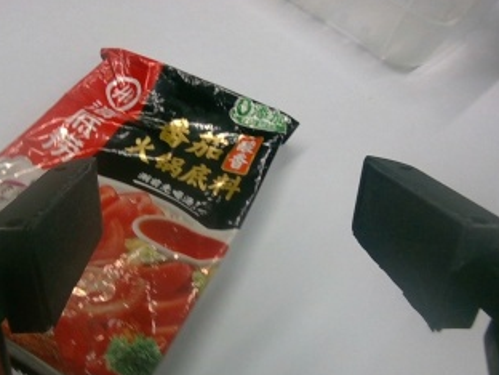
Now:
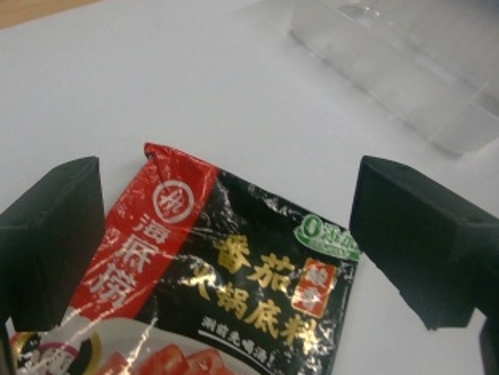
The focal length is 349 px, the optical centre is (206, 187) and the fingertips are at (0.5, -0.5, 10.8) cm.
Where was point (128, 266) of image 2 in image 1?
[76, 131]
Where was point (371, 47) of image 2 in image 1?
out of view
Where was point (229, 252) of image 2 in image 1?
[171, 132]
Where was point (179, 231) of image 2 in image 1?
[128, 115]
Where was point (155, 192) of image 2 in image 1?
[108, 87]
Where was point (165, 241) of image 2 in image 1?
[112, 117]
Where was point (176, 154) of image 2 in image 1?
[128, 56]
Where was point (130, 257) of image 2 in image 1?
[78, 123]
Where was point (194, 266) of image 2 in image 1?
[136, 138]
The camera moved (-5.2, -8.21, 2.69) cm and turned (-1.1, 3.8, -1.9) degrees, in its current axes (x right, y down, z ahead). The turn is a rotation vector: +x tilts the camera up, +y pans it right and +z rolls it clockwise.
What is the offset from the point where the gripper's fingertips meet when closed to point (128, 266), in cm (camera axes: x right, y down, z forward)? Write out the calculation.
Match in image 1: (76, 131)
Lens distortion: small
Without the rotation = (76, 131) rotated by (1.1, -3.8, 1.9) degrees = (51, 118)
Disparity in y = 118 - 266 = -148 px
Pixels from centre = 118 - 187 = -69 px
Depth = (focal length * move down - pixels from centre * move ahead) / disparity = (349 * (-8.21) - (-69) * 2.69) / (-148) = (-2865.29 - (-185.61)) / (-148) = -2679.68 / (-148) = 18.1 cm
Right of the camera = (x - centre x) * depth / focal length = (128 - 206) * 18.1 / 349 = -4.0 cm
Down from the camera = (y - centre y) * depth / focal length = (266 - 187) * 18.1 / 349 = 4.1 cm
Offset = (right, down, depth) - fingertips = (-4.0, 4.1, 18.1) - (0.5, -0.5, 10.8) = (-4.5, 4.6, 7.3) cm
If I closed now, would that point be between the fingertips? no
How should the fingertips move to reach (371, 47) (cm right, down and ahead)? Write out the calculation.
Match in image 1: out of view, so can't triangulate
Depth ~ 30.4 cm
Right of the camera ~ 14.6 cm
Down from the camera ~ -12.4 cm
Offset = (right, down, depth) - fingertips = (14.6, -12.4, 30.4) - (0.5, -0.5, 10.8) = (14.1, -11.9, 19.6) cm
If I closed now, would that point be between the fingertips? no
